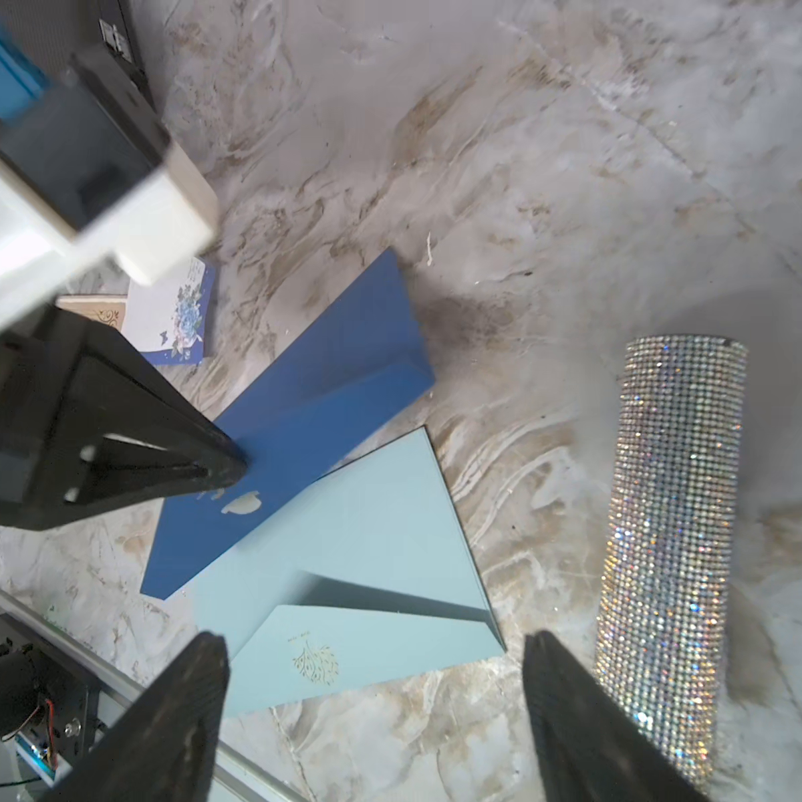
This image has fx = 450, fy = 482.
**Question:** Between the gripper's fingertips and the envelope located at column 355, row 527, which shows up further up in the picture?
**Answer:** the envelope located at column 355, row 527

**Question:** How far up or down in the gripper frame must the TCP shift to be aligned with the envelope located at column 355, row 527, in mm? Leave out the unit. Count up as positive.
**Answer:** -94

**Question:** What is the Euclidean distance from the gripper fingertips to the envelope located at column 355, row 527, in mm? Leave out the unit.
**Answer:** 172

